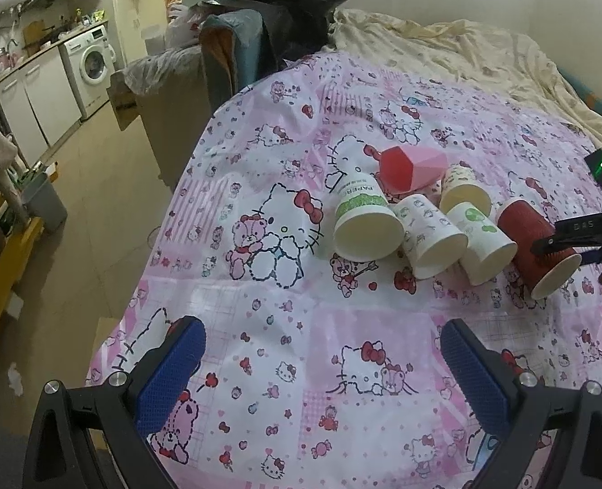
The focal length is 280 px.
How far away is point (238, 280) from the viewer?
0.26 m

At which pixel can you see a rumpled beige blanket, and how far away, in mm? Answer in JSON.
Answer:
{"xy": [479, 59], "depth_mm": 883}

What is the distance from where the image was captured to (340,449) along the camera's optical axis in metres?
0.17

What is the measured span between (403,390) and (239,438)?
143mm

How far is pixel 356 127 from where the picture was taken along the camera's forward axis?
1.488 feet

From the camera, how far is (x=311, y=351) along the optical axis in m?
0.23

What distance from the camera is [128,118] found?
2.503ft

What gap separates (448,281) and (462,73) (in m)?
0.99

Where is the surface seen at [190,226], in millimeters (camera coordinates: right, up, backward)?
(-137, 21, -324)

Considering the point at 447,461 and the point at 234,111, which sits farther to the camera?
the point at 234,111

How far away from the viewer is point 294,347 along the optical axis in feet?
0.76

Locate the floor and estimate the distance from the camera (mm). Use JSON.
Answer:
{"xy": [108, 204], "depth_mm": 1071}

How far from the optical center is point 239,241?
11.34 inches

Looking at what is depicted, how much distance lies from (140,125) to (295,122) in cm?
159.2

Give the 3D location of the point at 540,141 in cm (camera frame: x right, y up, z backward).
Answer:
(62.3, 27.2, -48.9)

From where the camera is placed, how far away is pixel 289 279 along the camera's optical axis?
268mm

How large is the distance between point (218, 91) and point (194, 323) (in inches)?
19.54

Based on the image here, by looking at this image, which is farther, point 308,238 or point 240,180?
point 240,180

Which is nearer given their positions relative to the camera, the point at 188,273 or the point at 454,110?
the point at 188,273

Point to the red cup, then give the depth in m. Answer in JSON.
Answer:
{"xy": [527, 241], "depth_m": 0.261}
